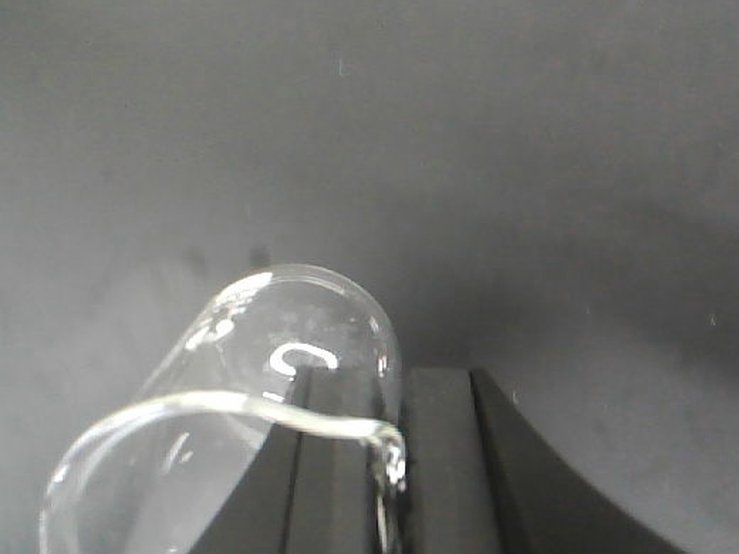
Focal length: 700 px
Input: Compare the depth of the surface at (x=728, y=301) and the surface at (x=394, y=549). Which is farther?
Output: the surface at (x=728, y=301)
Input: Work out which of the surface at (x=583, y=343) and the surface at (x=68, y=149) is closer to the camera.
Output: the surface at (x=583, y=343)
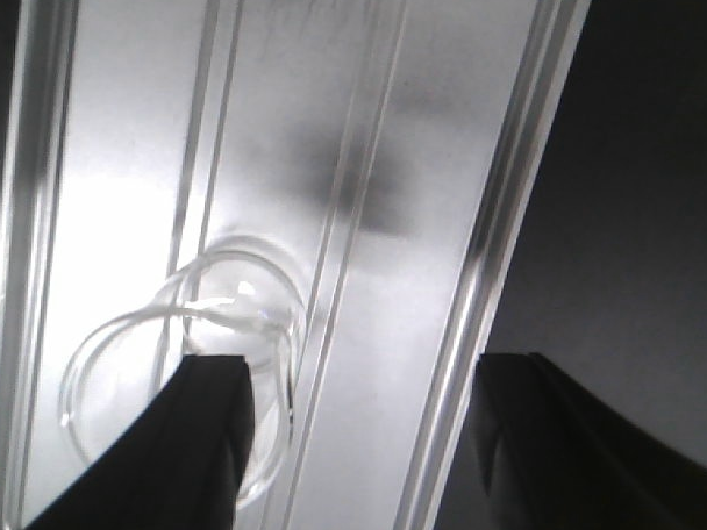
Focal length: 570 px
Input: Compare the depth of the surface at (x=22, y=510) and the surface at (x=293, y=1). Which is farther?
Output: the surface at (x=22, y=510)
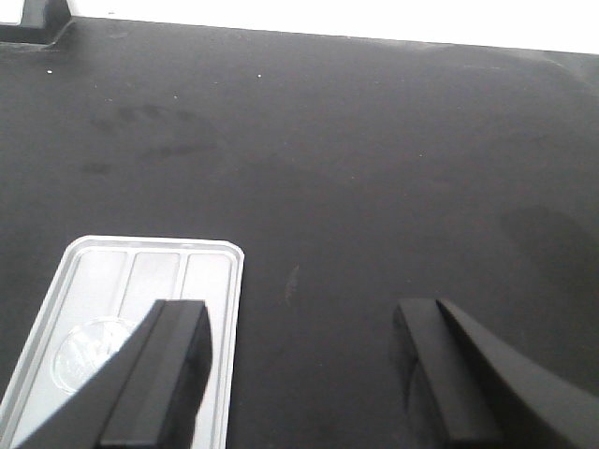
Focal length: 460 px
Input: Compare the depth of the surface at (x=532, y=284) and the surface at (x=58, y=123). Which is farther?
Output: the surface at (x=58, y=123)
